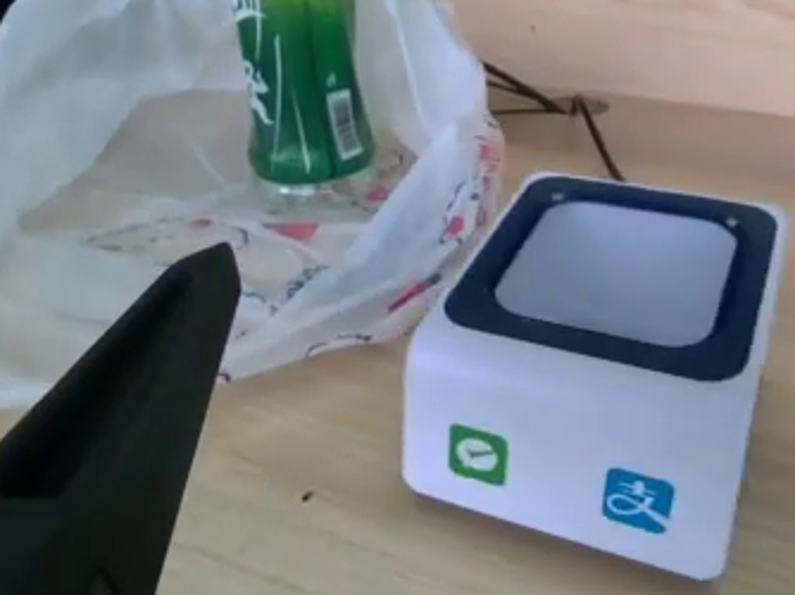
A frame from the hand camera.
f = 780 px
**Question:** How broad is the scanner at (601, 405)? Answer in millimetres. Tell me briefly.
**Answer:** The scanner at (601, 405) has a width of 95 millimetres.

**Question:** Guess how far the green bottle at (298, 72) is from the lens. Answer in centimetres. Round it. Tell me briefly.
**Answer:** The z-distance from the camera to the green bottle at (298, 72) is 40 centimetres.

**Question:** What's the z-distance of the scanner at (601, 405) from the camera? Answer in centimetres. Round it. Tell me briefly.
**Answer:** The scanner at (601, 405) appears at a camera distance of 21 centimetres.

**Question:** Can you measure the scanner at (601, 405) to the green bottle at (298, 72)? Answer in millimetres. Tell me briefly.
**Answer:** As the crow flies, the scanner at (601, 405) to the green bottle at (298, 72) is 276 millimetres.

